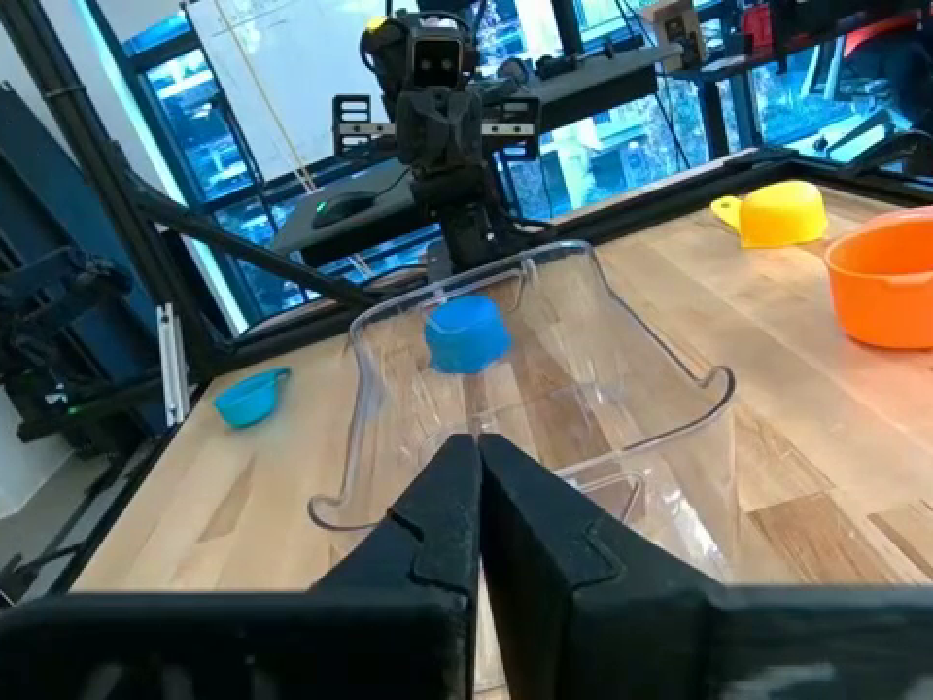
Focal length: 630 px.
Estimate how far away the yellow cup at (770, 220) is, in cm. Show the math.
Physical size ≈ 5.6 cm
Edges: (764, 187), (776, 246)
Size in the image = √((776 - 764)² + (246 - 187)²) = 60 px
Depth = focal length × physical size / size in the image = 630 × 5.6 / 60 = 58.8 cm
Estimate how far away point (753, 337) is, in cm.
44.6
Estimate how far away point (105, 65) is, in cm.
319.4
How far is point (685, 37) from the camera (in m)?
2.38
